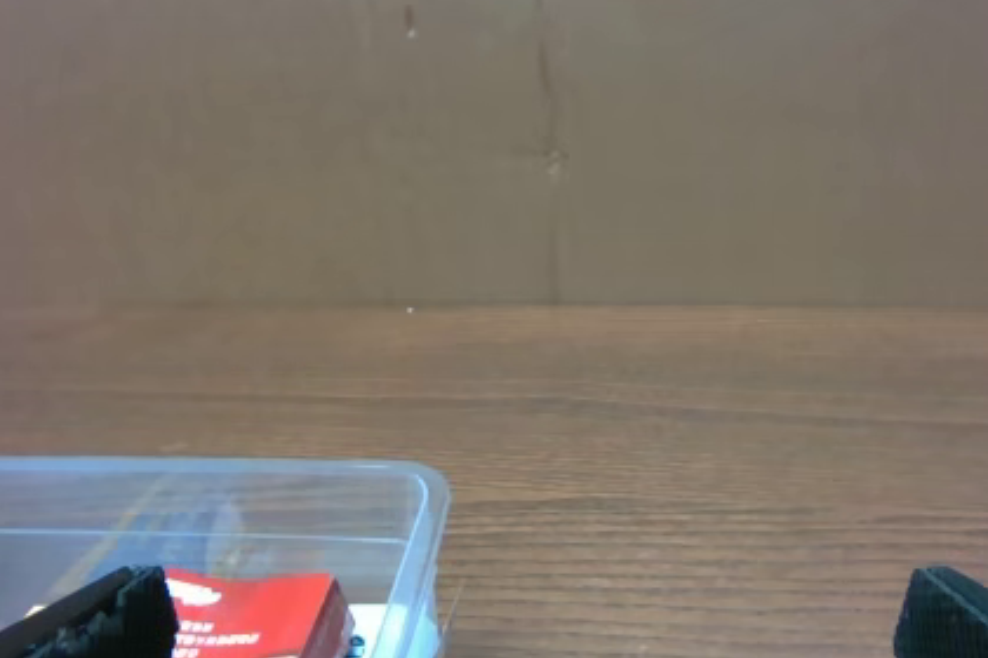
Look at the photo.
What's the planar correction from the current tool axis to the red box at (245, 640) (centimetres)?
8.9 left, then 11.9 down

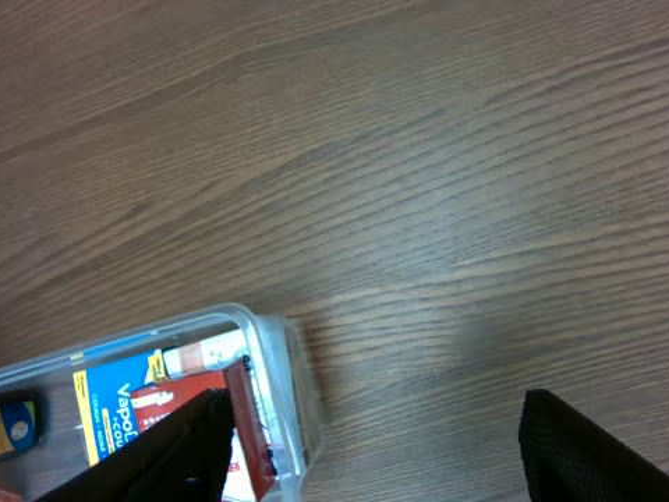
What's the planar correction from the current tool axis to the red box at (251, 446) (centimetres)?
7.5 left, then 16.0 down

